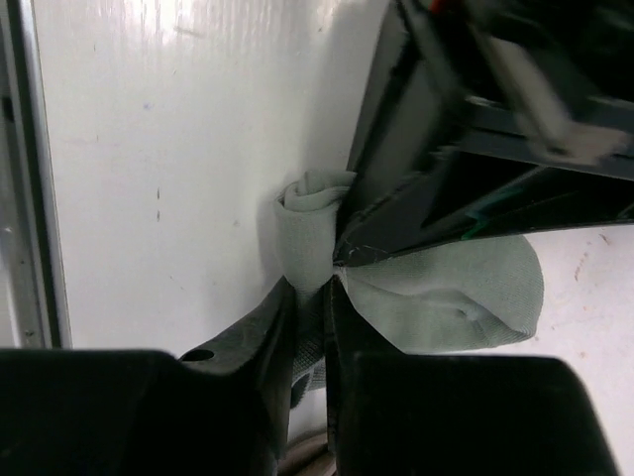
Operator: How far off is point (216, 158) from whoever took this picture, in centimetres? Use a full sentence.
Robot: The depth of point (216, 158) is 13.4 centimetres.
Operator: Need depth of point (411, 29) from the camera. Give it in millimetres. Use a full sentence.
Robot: Point (411, 29) appears at a camera distance of 89 millimetres.
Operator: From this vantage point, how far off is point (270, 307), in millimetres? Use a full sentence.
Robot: The range from the camera to point (270, 307) is 108 millimetres.
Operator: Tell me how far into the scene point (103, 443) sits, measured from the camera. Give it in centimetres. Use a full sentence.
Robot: Point (103, 443) is at a depth of 3.0 centimetres.
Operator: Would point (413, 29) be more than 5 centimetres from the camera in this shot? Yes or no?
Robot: yes
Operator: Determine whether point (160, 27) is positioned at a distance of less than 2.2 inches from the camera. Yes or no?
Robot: no
